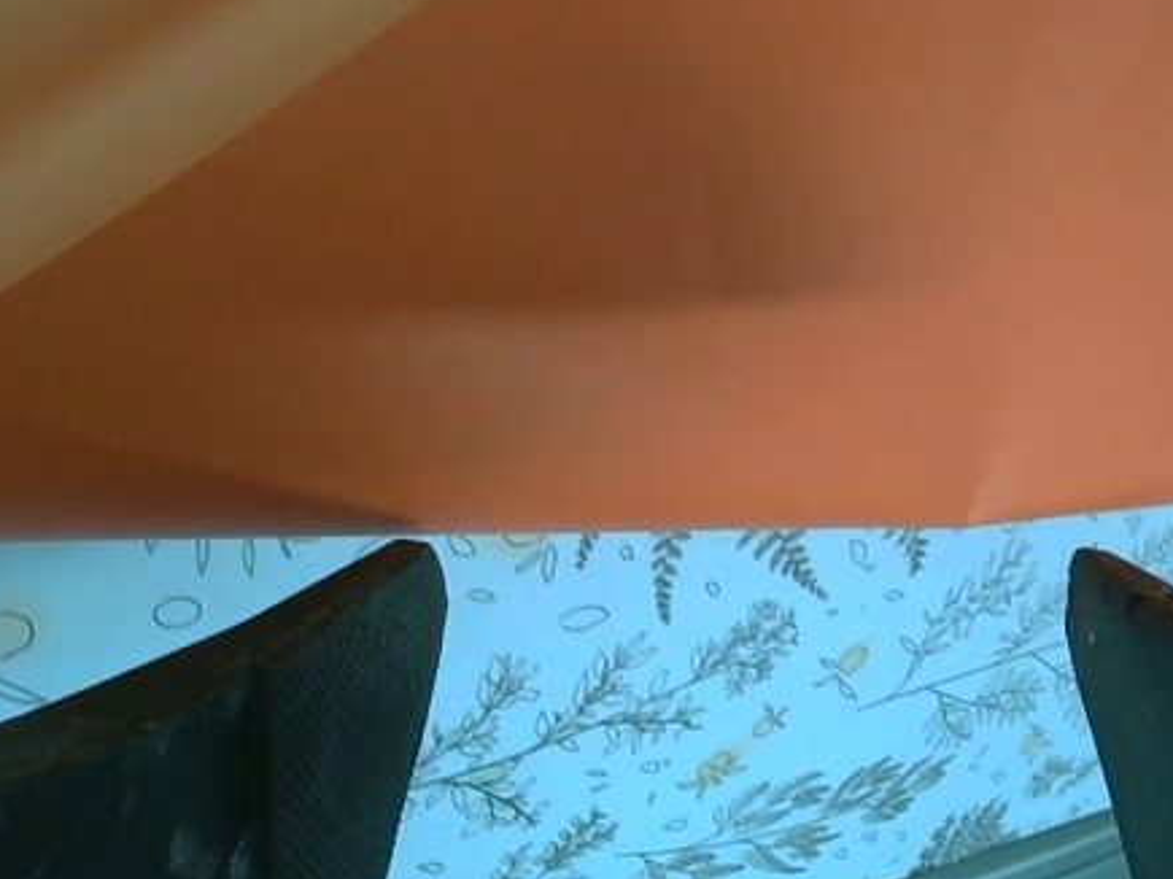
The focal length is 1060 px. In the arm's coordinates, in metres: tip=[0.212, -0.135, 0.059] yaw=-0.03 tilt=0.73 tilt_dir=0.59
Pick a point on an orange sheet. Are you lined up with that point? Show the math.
Orange sheet: at (834, 176)
Going straight down, the gripper lands at: (624, 466)
Gap right in the picture ≈ 0.038 m
Gap up in the picture ≈ 0.043 m
Picture right, in the arm's axes = (cos(yaw), sin(yaw)) = (cos(-0.03), sin(-0.03)) = (1.000, -0.030)
Picture up, in the arm's axes = (-sin(yaw), cos(yaw)) = (0.030, 1.000)
Move = gap right · picture right + gap up · picture up = 0.038 · (1.000, -0.030) + 0.043 · (0.030, 1.000) = (0.039, 0.042) m
Goal = tip + move = (0.212, -0.135) + (0.039, 0.042) = (0.251, -0.093) m
Length of the move = √(0.039² + 0.042²) = 0.057 m
Lined up (within 0.02 m)? 0.057 ≥ 0.02, so no
